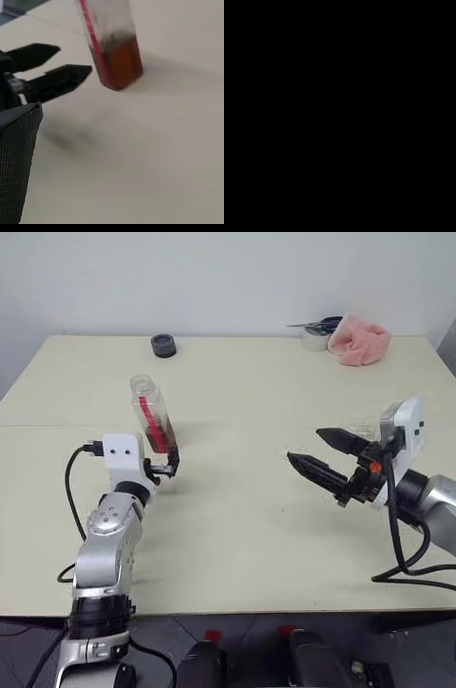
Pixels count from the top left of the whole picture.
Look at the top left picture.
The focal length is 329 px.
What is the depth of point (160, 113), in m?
0.368
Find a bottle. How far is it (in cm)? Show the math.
Location: (110, 33)
Edges: (86, 32), (132, 20)
Apparent size = √((132 − 86)² + (32 − 20)²) = 48 px
Actual size ≈ 5.6 cm
Depth = focal length × actual size / apparent size = 329 × 5.6 / 48 = 38.4 cm
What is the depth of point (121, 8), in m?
0.365
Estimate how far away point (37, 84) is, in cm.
30.7
